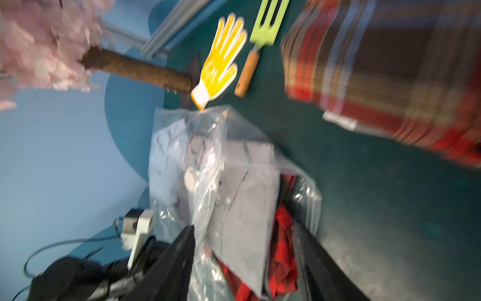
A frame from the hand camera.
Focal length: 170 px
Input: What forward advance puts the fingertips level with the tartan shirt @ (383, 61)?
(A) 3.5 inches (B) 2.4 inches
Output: A
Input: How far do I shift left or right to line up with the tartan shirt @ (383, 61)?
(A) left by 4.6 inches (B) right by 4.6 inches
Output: B
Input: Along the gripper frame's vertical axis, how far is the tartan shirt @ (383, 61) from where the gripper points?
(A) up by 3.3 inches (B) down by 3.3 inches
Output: A
